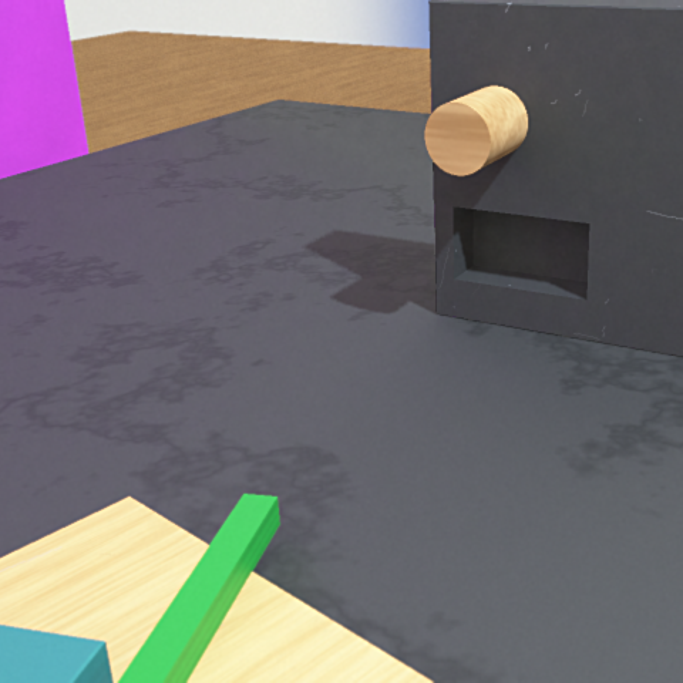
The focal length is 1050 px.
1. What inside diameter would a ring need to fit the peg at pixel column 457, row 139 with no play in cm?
2 centimetres
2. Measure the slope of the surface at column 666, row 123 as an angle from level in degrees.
90 degrees
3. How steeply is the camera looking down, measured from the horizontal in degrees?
23 degrees
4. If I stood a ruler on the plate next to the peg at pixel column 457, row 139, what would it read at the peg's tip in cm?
3 centimetres
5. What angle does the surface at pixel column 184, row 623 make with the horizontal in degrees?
0 degrees
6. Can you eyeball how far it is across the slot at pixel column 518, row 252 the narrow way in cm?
3 centimetres
